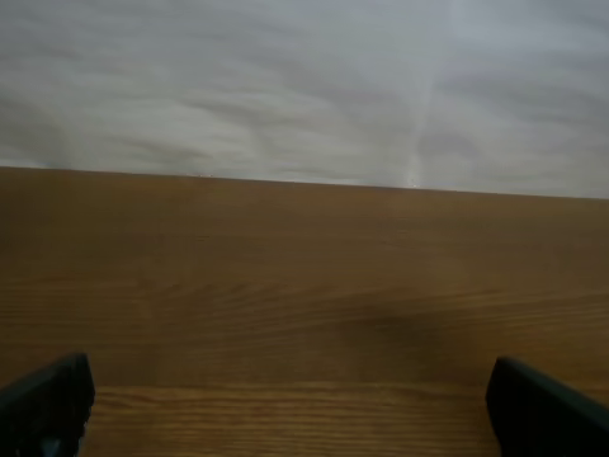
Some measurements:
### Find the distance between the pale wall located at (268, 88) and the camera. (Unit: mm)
About 576 millimetres.

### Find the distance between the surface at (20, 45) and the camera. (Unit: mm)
About 509 millimetres.

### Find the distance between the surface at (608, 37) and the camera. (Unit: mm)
About 597 millimetres.

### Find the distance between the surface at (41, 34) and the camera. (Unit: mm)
About 506 millimetres.

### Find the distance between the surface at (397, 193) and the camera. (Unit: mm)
About 659 millimetres.

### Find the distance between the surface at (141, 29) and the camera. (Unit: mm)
About 519 millimetres.

